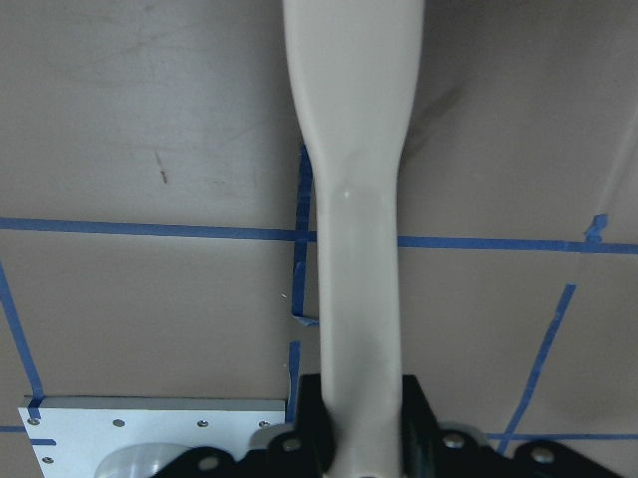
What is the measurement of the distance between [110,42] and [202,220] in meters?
0.134

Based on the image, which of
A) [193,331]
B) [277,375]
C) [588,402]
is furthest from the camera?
[588,402]

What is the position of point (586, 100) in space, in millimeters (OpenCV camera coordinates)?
(187, -99, 325)

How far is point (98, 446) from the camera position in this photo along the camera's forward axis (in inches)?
18.25

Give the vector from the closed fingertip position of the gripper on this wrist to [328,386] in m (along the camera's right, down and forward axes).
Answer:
(-0.010, -0.014, -0.024)

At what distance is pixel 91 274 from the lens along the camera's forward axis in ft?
1.228

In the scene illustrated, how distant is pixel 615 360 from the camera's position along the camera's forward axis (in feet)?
1.505

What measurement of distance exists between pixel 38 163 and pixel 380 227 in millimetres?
293

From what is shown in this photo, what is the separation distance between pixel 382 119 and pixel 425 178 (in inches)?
8.85

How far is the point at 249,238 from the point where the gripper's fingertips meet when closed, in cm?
22.4

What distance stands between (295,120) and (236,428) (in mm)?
311

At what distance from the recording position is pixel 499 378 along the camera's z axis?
463mm

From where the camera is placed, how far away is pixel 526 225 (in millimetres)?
374

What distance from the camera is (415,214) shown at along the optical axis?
0.363m

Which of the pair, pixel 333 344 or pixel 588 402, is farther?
pixel 588 402

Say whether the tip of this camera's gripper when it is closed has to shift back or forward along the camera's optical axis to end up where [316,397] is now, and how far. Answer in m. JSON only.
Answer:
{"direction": "back", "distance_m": 0.020}

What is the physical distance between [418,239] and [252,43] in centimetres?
19.2

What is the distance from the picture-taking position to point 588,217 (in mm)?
373

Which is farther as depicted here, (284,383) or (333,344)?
(284,383)

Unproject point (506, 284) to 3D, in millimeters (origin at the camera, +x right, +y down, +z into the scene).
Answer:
(161, 38, 403)

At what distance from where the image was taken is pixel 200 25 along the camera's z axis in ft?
0.941

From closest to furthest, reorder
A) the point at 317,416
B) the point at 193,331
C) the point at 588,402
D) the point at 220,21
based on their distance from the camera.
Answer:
1. the point at 317,416
2. the point at 220,21
3. the point at 193,331
4. the point at 588,402

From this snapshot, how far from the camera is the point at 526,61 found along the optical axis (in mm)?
309

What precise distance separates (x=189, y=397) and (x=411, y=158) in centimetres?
31.1

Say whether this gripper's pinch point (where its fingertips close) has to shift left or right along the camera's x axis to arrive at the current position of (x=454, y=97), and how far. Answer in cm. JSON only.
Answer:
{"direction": "right", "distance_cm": 7.9}

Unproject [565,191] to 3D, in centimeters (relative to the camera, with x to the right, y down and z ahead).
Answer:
(19.0, -3.8, 36.0)
